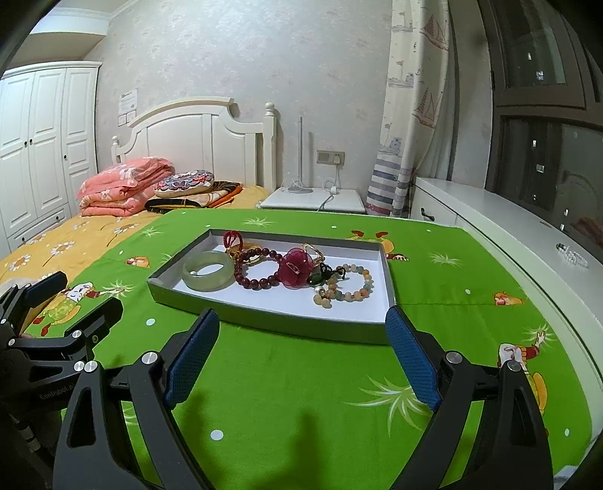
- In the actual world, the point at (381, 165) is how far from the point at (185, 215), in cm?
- ~94.6cm
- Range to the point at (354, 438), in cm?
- 12.8cm, roughly.
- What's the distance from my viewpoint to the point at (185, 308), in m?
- I'd say 0.239m.
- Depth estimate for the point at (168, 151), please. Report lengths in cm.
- Around 142.1cm.
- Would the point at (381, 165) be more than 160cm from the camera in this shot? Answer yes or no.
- no
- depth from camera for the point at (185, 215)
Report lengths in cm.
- I'd estimate 54.6cm.
